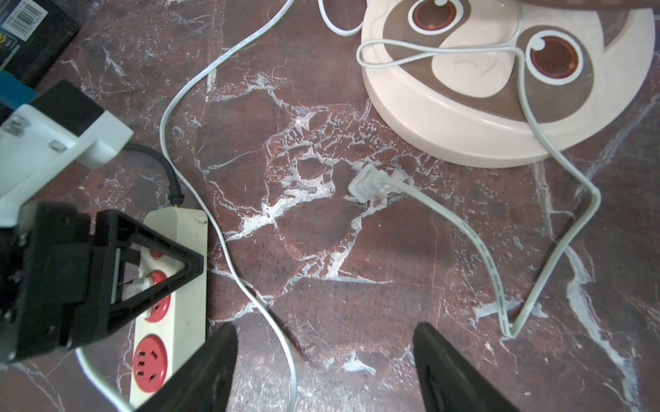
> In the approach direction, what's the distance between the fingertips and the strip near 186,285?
In the pointing direction, the distance still to close between the jaws and the strip near 186,285 is 0.075 meters.
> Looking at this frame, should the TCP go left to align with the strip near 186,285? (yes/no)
yes
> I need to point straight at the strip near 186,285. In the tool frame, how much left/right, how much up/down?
To center the strip near 186,285 on the tool axis, the gripper moves 0.112 meters left and 0.049 meters down.
